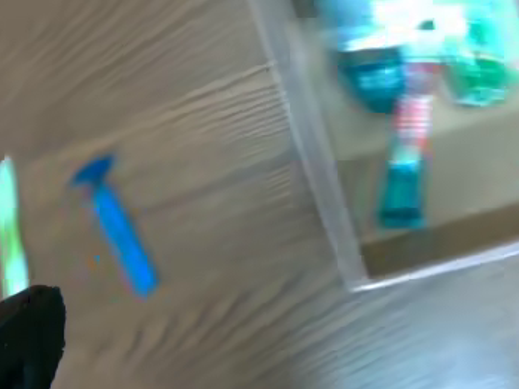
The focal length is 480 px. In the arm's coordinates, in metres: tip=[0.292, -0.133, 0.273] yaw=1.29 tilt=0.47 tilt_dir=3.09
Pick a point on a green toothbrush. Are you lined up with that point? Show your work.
Green toothbrush: pixel (0, 186)
Spot straight below the gripper: (331, 186)
Gap right in the picture: about -0.280 m
Gap up in the picture: about -0.006 m
Picture right, in the arm's axes = (cos(yaw), sin(yaw)) = (cos(1.29), sin(1.29)) = (0.277, 0.961)
Picture up, in the arm's axes = (-sin(yaw), cos(yaw)) = (-0.961, 0.277)
Move = gap right * picture right + gap up * picture up = -0.280 * (0.277, 0.961) + (-0.006) * (-0.961, 0.277) = (-0.072, -0.271) m
Goal = tip + move = (0.292, -0.133) + (-0.072, -0.271) = (0.220, -0.404) m
Distance to move = sqrt((-0.072)^2 + (-0.271)^2) = 0.280 m
Lined up (within 0.02 m)? 0.280 >= 0.02, so no
